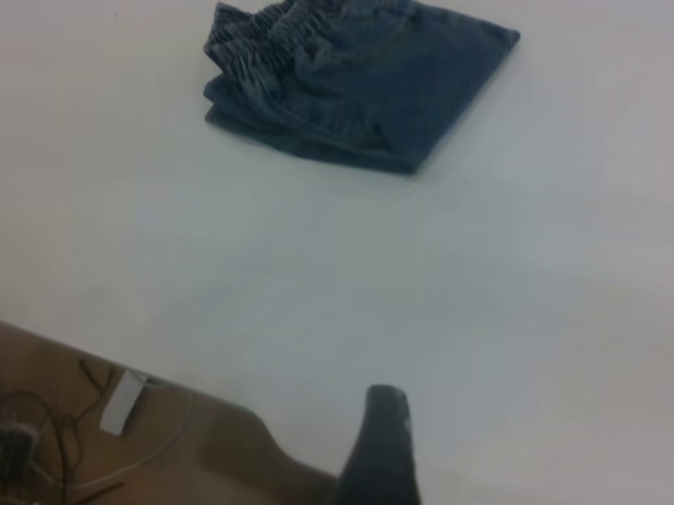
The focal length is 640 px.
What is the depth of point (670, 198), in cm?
54.6
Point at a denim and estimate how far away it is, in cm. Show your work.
Position in the image: (359, 83)
Edge pixels: (209, 56), (473, 97)
Apparent span = sqrt((473 - 209)^2 + (97 - 56)^2) = 267 px
Actual span ≈ 27.4 cm
Distance from the camera = focal length * actual span / apparent span = 640 * 27.4 / 267 = 65.7 cm
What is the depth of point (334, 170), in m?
0.638
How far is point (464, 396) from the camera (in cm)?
50.7
